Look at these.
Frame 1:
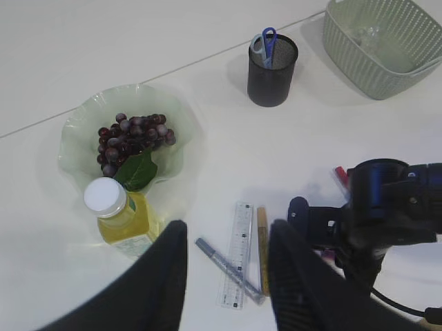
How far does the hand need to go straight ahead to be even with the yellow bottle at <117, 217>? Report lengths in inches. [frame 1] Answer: about 8.7 inches
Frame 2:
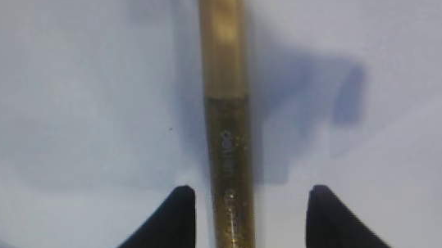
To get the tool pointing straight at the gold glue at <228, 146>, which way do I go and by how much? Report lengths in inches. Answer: left: 0.3 inches; up: 0.7 inches
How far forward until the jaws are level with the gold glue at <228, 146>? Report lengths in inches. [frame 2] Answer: about 0.3 inches
